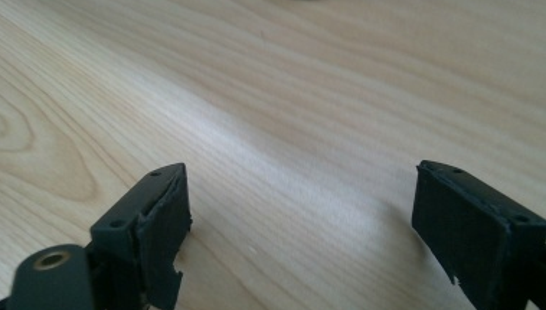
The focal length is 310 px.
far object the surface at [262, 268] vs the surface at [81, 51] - The surface at [81, 51].
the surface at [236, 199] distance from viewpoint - 11 centimeters.
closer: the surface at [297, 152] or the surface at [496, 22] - The surface at [297, 152].
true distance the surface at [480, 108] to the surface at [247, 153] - 10 centimeters.
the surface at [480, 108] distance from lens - 13 centimeters.
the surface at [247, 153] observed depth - 12 centimeters.
